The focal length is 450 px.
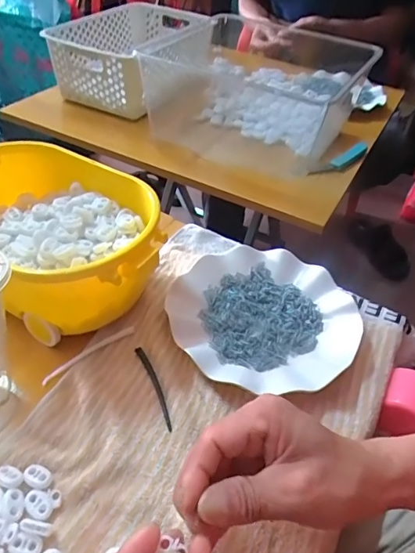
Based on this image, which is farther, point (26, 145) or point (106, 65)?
point (106, 65)

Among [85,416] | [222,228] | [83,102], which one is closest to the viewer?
[85,416]

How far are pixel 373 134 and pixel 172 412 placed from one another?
0.764 metres

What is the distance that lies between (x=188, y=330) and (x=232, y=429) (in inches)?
6.39

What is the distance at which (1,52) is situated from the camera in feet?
3.874

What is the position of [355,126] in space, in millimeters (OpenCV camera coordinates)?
(290, -293, 874)

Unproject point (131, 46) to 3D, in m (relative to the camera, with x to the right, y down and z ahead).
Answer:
(-0.160, -0.483, 0.932)

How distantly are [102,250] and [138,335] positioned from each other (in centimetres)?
8.9

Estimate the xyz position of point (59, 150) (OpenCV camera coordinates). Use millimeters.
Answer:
(-160, -135, 480)

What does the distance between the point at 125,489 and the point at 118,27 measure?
0.879 metres

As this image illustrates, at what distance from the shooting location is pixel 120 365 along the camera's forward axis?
1.365 feet

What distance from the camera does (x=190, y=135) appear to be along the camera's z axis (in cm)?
79.1

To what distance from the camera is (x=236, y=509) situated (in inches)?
10.14

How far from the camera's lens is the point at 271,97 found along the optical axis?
77.2cm

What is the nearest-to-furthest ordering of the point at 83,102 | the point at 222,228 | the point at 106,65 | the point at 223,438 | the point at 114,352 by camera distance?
the point at 223,438
the point at 114,352
the point at 106,65
the point at 83,102
the point at 222,228

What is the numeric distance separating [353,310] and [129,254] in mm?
233

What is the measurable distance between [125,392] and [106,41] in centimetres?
76.5

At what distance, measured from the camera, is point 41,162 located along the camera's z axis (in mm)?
495

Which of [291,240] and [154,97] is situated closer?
[154,97]

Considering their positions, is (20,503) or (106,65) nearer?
(20,503)

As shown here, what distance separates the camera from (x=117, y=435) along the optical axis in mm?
365

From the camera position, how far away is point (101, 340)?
1.428 feet

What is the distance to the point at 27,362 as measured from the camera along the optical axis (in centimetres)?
44.2
